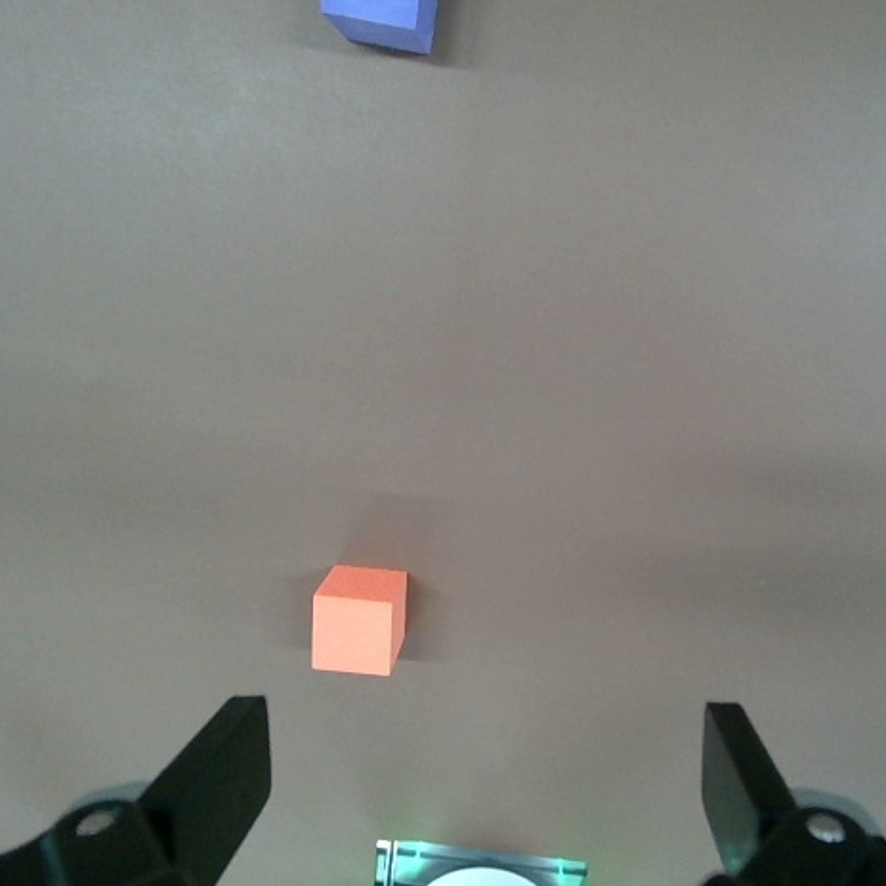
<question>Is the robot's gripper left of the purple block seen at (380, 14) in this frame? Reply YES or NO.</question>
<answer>NO.</answer>
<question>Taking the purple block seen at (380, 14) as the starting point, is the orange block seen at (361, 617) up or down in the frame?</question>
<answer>down</answer>
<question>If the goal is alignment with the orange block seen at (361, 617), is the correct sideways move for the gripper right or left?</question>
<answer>left</answer>
